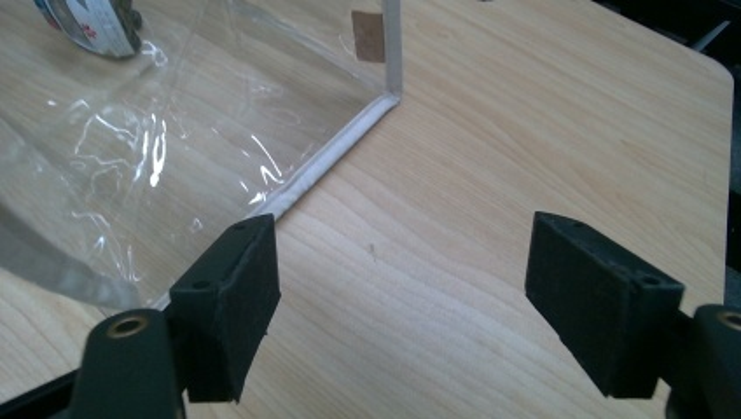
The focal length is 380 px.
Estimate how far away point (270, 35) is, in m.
0.27
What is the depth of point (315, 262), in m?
0.18
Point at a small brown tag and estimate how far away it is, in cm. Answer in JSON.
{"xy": [367, 35], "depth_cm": 21.8}
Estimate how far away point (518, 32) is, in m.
0.33
